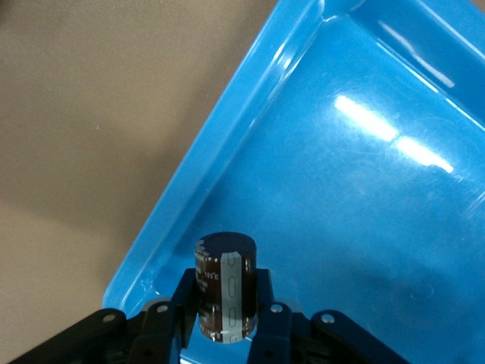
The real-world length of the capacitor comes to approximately 5.2 centimetres.
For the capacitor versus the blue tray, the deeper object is the blue tray.
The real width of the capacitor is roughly 2.7 centimetres.
